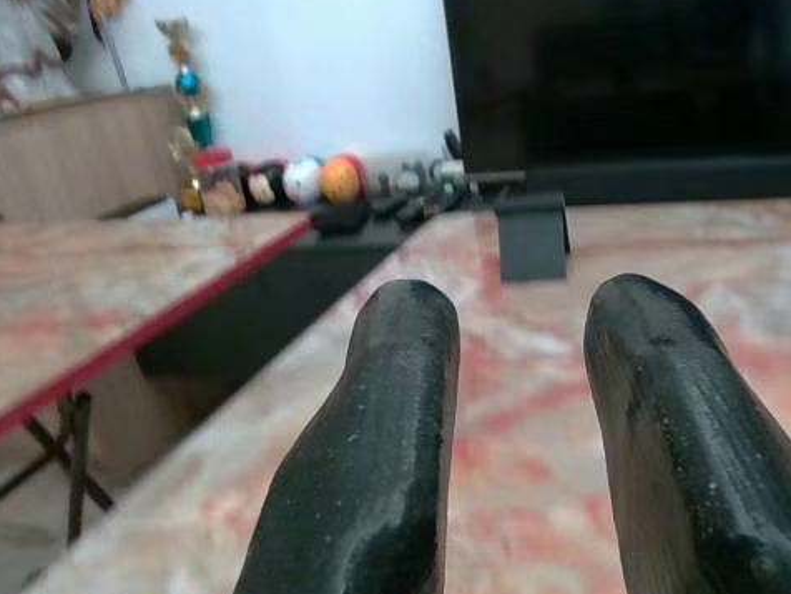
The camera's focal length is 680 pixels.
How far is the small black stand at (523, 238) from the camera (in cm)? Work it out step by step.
Actual span ≈ 6.6 cm
Endpoints: (499, 241), (567, 235)
Span in the image = sqrt((567 - 499)^2 + (241 - 235)^2) = 68 px
Depth = focal length * actual span / span in the image = 680 * 6.6 / 68 = 66.0 cm
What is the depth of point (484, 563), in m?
0.330
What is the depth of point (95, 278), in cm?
86.6
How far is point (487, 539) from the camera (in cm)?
34.5
